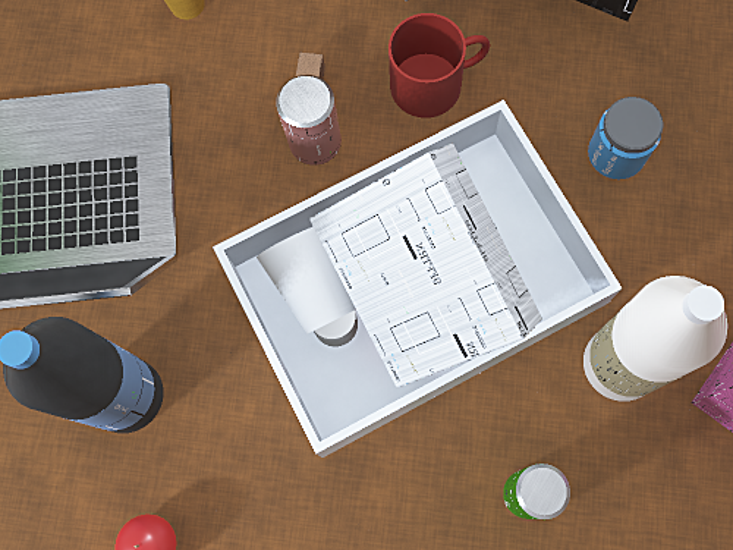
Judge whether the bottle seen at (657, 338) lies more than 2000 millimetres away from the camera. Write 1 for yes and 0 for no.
0
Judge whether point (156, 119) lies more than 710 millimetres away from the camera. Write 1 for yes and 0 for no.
1
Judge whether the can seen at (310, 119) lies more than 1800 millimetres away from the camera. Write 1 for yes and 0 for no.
0
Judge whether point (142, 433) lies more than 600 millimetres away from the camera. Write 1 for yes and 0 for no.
1
